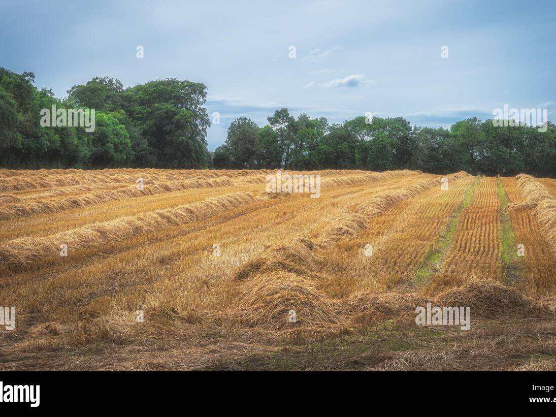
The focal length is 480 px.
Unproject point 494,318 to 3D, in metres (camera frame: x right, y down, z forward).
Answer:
(3.71, 1.89, 8.21)

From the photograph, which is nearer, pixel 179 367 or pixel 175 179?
pixel 179 367

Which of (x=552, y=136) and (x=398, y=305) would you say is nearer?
(x=398, y=305)

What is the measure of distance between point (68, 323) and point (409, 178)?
155 ft

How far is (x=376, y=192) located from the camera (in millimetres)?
30990

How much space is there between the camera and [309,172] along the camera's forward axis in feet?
173

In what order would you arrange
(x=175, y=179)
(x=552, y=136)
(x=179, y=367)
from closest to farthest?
(x=179, y=367)
(x=175, y=179)
(x=552, y=136)

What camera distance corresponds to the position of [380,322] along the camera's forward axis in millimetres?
7975

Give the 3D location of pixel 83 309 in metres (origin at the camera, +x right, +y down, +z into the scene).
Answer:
(-3.39, 1.75, 8.54)

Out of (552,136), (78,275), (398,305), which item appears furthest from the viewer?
(552,136)

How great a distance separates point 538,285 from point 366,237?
6.00 metres

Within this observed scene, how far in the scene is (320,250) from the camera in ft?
43.9

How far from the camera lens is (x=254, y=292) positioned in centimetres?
911

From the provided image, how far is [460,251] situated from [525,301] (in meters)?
4.67

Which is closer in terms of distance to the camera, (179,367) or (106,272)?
(179,367)

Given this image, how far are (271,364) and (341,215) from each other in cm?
1266

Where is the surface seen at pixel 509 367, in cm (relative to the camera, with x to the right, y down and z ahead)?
(286, 196, 591)

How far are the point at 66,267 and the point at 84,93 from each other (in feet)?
245

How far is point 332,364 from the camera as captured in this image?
6177mm

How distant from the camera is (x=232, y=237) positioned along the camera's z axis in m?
15.7

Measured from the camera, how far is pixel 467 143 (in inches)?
3064

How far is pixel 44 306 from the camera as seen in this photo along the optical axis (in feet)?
28.9

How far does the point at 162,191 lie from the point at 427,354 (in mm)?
26736
